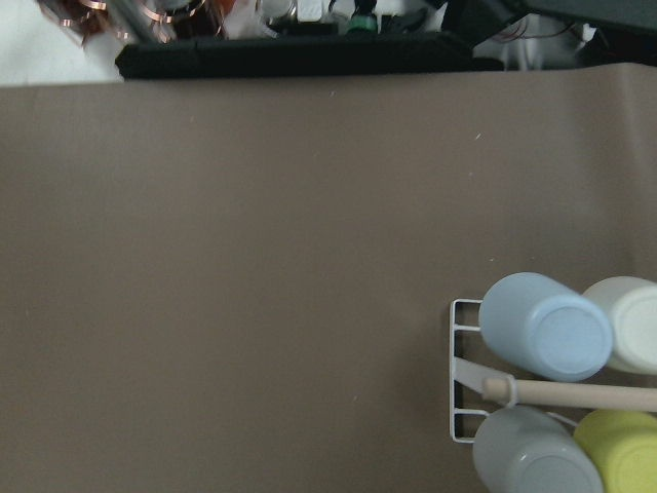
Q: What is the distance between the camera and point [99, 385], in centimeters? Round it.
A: 50 cm.
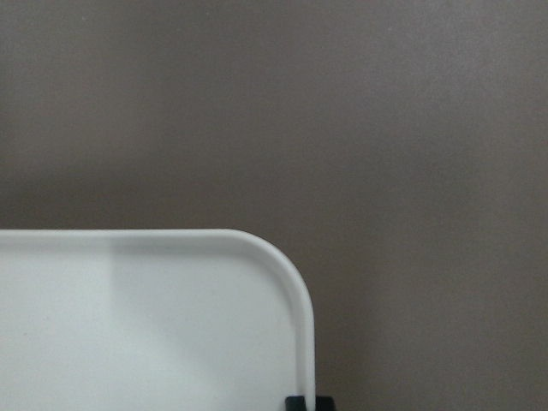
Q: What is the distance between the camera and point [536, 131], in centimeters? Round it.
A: 23 cm.
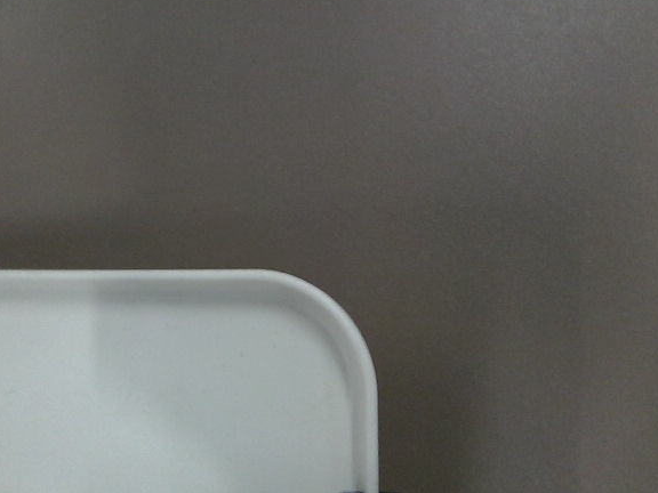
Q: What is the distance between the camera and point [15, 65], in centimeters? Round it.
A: 23 cm.
